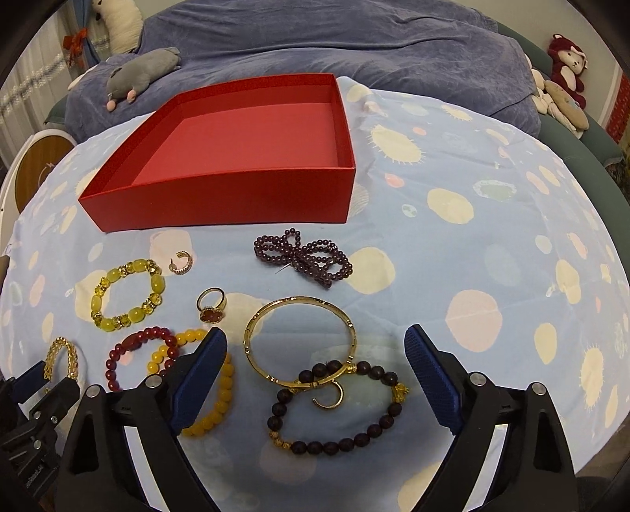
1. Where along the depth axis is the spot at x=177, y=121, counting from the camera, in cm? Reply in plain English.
The distance between the lens and the spot at x=177, y=121 is 28.1 cm.
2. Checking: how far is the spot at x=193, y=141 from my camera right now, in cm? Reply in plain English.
The distance between the lens and the spot at x=193, y=141 is 25.0 cm.
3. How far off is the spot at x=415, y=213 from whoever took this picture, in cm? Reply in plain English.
Measured from the camera, the spot at x=415, y=213 is 18.3 cm away.
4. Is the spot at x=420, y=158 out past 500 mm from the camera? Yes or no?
No
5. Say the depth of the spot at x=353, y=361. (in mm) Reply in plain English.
From the lens, the spot at x=353, y=361 is about 125 mm away.
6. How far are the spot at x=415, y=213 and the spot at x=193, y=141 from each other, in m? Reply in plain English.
The actual distance between the spot at x=415, y=213 and the spot at x=193, y=141 is close to 0.268 m.
